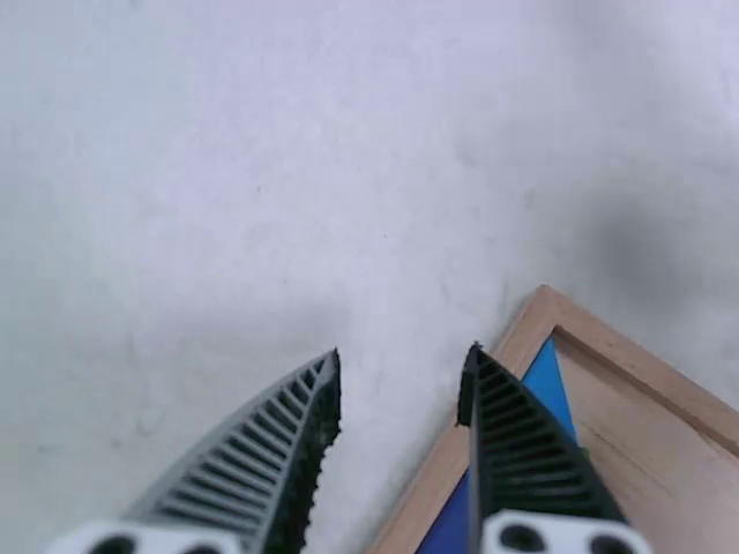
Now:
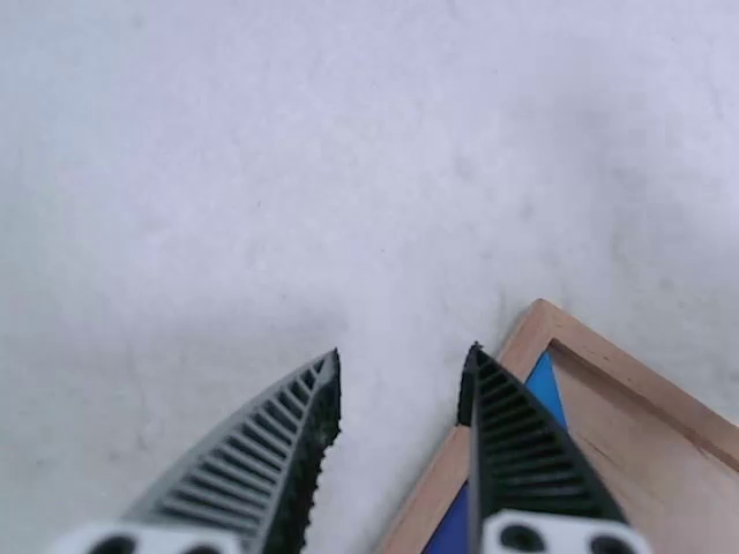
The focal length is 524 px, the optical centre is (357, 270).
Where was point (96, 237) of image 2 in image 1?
[96, 226]
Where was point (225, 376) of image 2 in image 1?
[226, 365]
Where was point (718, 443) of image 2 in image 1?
[723, 431]
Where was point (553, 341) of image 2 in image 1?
[557, 327]
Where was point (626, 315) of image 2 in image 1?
[630, 302]
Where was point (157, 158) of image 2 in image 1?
[156, 147]
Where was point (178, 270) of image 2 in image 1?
[178, 259]
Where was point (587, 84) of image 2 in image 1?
[591, 68]
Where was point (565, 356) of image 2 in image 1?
[568, 342]
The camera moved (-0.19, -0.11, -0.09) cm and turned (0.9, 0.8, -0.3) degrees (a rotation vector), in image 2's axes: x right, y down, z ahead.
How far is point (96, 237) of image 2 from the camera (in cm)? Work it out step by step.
Match in image 1: (96, 226)
Lens distortion: small
Corrected for the turn = (96, 226) rotated by (-0.9, -0.8, 0.3) degrees = (87, 233)
Disparity in x = 87 − 96 = -9 px, too small to triangulate
Estimated depth ≈ 15.8 cm
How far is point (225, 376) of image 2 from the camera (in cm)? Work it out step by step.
Match in image 1: (226, 365)
Lens distortion: small
Corrected for the turn = (226, 365) rotated by (-0.9, -0.8, 0.3) degrees = (217, 373)
Disparity in x = 217 − 225 = -8 px, too small to triangulate
Estimated depth ≈ 15.4 cm
